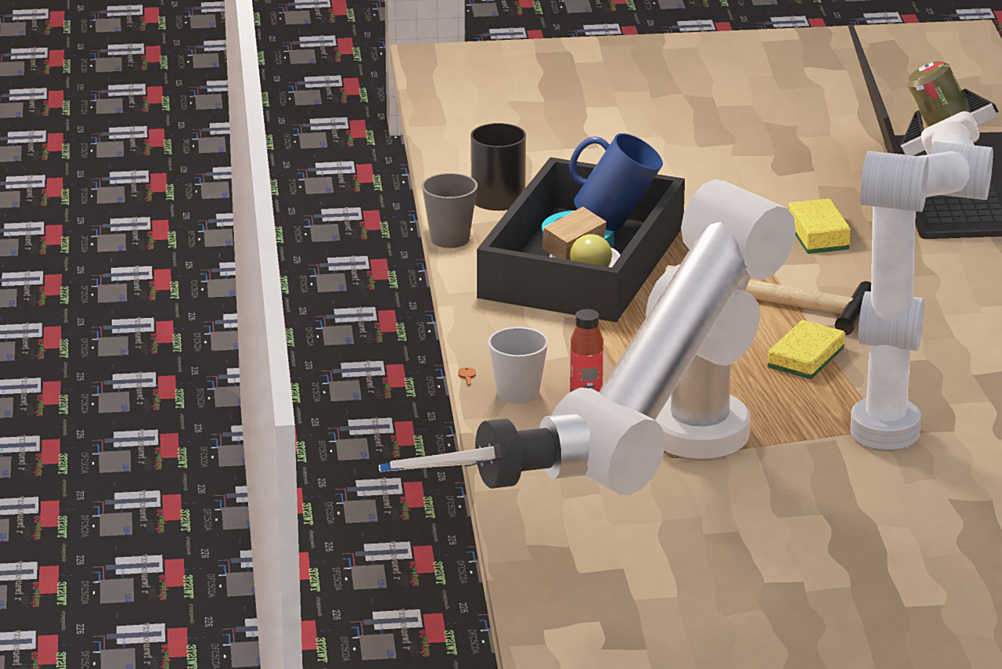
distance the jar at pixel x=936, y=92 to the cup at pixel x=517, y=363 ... 2.2ft
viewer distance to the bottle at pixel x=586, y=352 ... 15.2ft
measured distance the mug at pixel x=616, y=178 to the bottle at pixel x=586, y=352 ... 1.4ft
